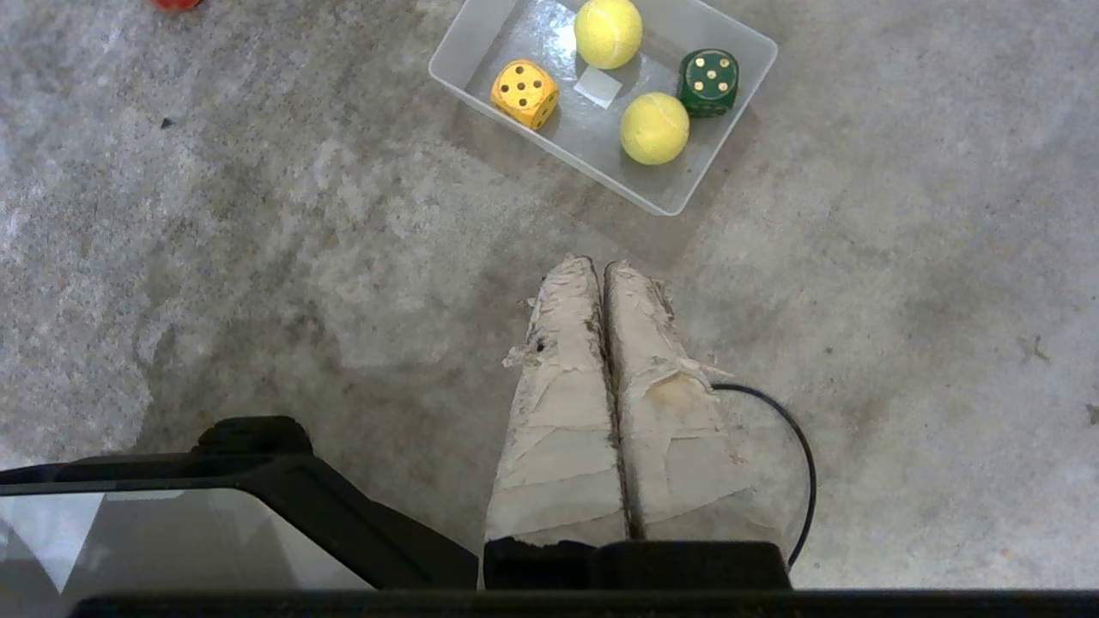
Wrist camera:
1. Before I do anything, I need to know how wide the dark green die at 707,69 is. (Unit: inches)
2.1
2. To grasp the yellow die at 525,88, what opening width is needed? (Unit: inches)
2.4
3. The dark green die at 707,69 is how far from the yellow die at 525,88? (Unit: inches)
6.7
